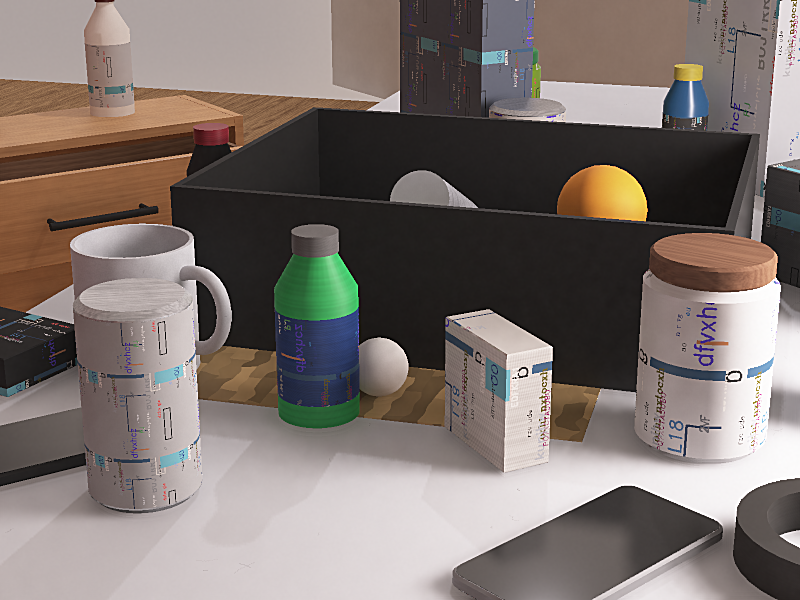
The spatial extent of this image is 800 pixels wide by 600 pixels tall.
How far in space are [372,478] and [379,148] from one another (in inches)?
19.56

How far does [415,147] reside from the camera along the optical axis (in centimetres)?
124.7

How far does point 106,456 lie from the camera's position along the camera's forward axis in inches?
30.39

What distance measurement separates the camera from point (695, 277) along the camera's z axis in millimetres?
805

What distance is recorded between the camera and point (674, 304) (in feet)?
2.670

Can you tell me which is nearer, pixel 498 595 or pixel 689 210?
pixel 498 595

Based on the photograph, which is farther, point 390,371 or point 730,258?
point 390,371

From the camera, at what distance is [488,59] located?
4.440 ft

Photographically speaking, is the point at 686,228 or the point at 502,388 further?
the point at 686,228

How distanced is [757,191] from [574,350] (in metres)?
0.569

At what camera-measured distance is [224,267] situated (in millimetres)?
1007

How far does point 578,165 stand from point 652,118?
0.632m

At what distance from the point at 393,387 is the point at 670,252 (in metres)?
0.211

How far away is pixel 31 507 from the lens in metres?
0.791

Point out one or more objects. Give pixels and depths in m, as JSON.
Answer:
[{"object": "can", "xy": [138, 393], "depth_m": 0.756}, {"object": "ball", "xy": [381, 367], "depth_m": 0.916}]

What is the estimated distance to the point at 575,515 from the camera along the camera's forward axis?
30.07 inches

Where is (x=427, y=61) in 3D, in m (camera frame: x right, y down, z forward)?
(0.029, -0.250, 1.442)

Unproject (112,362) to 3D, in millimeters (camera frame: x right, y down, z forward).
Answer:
(-156, 34, 750)
